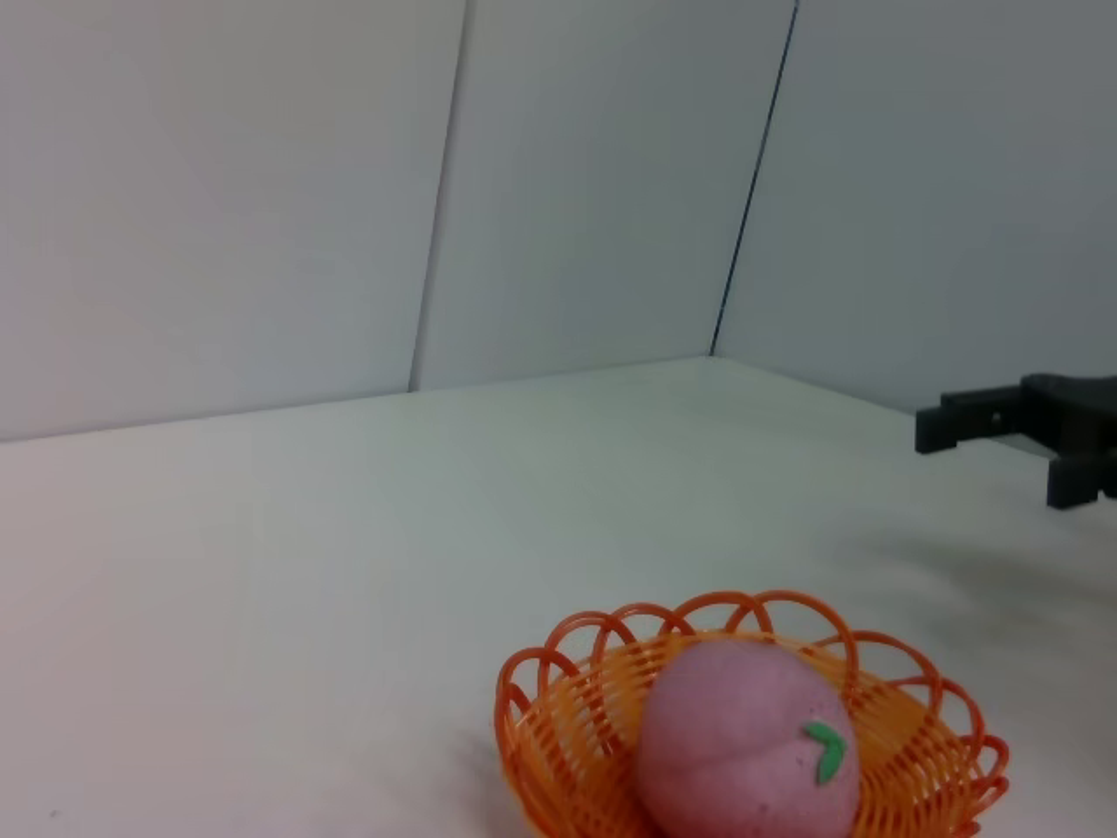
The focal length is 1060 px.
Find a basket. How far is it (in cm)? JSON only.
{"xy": [932, 777], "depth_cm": 32.6}
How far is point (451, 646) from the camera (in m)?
0.390
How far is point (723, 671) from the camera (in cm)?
29.1
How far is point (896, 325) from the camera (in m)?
0.852
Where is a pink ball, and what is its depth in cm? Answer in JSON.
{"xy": [726, 758], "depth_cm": 27.7}
